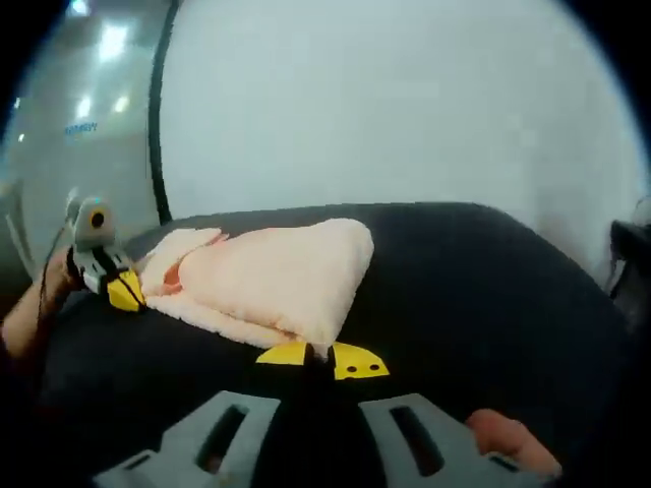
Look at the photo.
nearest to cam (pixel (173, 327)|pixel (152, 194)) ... pixel (173, 327)
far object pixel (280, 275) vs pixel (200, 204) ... pixel (200, 204)
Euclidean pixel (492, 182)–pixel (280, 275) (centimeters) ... 54.8
